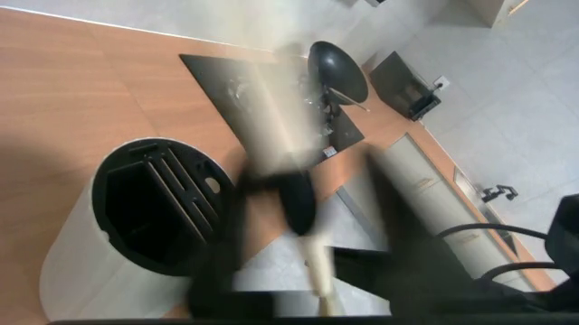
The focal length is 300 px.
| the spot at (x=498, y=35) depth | 1.60 meters |
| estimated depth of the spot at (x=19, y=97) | 0.41 meters |
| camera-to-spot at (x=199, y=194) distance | 0.28 meters |
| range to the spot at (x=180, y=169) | 0.28 meters |
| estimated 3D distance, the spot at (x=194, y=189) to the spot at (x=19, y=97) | 0.35 meters |
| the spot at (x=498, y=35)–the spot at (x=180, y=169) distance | 1.96 meters |
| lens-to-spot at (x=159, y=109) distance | 0.59 meters |
